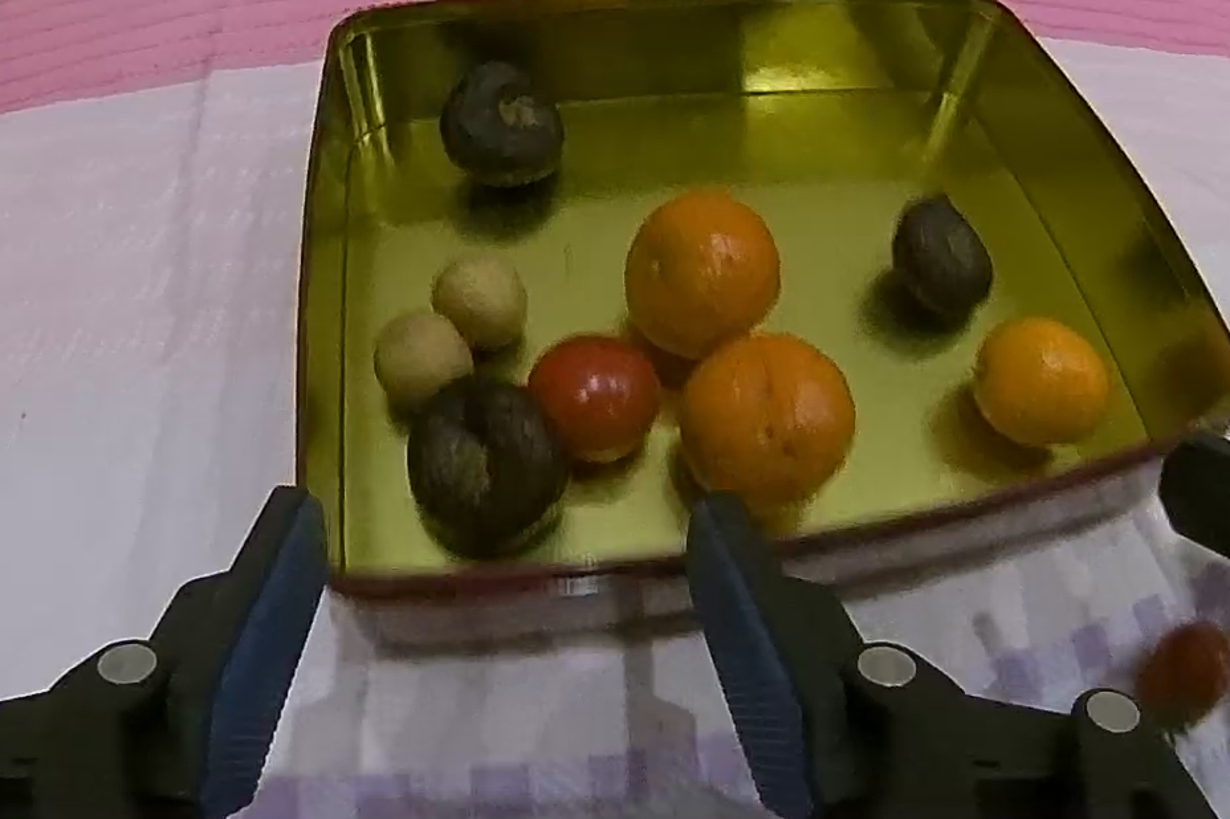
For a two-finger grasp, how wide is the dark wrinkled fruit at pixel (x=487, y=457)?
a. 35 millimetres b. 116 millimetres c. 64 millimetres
a.

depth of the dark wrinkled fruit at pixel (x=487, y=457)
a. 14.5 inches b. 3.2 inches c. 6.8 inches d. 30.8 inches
c.

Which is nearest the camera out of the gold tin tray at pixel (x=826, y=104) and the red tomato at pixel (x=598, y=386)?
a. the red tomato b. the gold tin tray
a.

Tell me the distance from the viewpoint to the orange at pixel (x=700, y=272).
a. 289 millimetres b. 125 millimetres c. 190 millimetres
c.

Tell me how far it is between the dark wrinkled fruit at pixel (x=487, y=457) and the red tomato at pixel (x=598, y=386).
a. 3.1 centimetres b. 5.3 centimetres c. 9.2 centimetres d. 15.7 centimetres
a.

